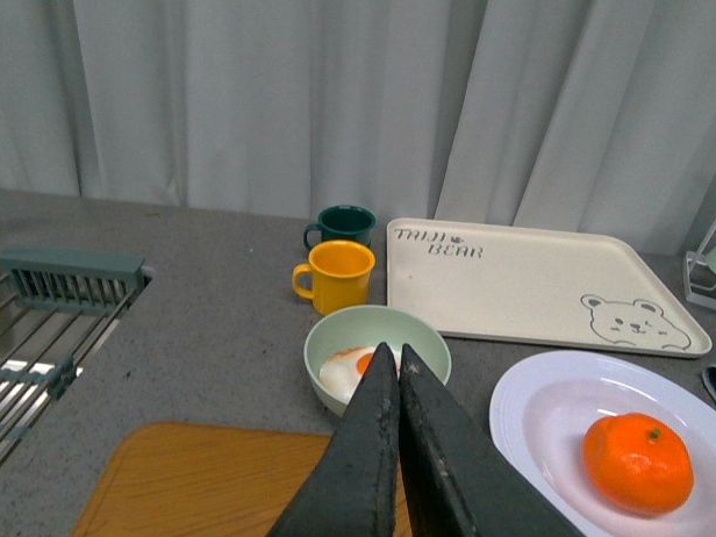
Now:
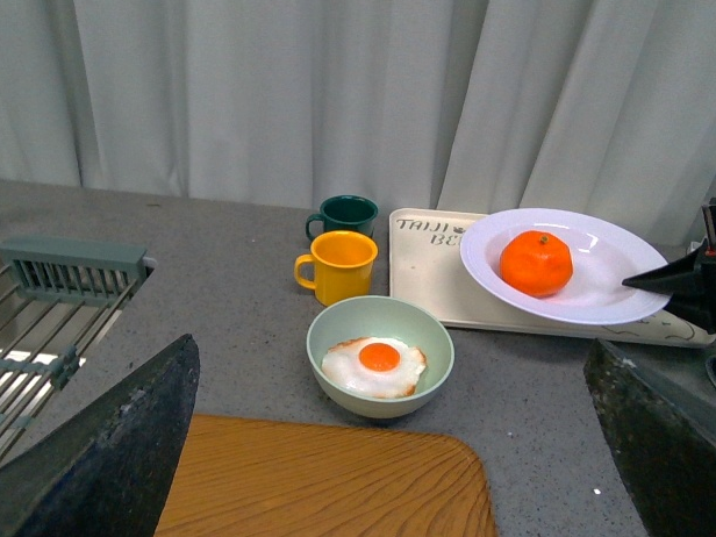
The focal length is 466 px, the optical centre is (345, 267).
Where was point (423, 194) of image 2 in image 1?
[421, 203]
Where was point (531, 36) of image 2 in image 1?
[526, 49]
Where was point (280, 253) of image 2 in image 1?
[278, 263]
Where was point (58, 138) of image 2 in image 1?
[58, 148]
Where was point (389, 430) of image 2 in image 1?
hidden
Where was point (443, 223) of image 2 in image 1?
[440, 233]
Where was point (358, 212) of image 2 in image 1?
[356, 222]
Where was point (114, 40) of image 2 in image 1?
[114, 51]
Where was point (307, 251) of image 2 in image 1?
[305, 261]
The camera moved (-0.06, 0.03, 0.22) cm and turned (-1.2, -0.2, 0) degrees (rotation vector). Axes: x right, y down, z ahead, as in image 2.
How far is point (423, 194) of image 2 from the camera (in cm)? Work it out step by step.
Same point in image 1: (421, 203)
Lens distortion: small
Without the rotation = (421, 203) rotated by (1.2, 0.2, 0) degrees = (423, 193)
Shift in y = 193 - 194 = -1 px, too small to triangulate
Depth ≈ 73.3 cm
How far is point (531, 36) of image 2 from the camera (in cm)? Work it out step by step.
Same point in image 1: (526, 49)
Lens distortion: small
Without the rotation = (526, 49) rotated by (1.2, 0.2, 0) degrees = (530, 37)
Shift in x = 530 - 531 = -1 px, too small to triangulate
Depth ≈ 59.1 cm
